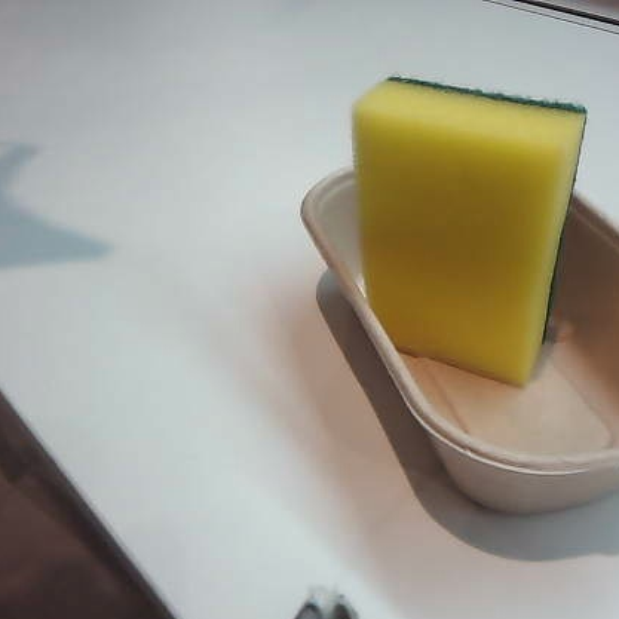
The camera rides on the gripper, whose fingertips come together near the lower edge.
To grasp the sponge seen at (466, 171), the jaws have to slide right.
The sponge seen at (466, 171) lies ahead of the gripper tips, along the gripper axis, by 0.147 m.
